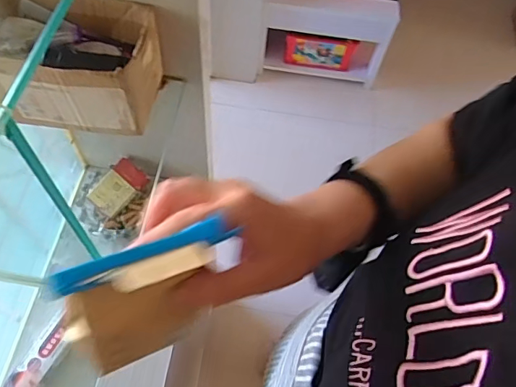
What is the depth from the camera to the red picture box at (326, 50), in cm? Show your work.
Edges: (284, 48), (354, 56)
True size across the view ≈ 26.0 cm
Size in the image = √((354 − 284)² + (56 − 48)²) = 70 px
Focal length ≈ 450 px
Distance from the camera = focal length × true size / size in the image = 450 × 26.0 / 70 = 167.1 cm
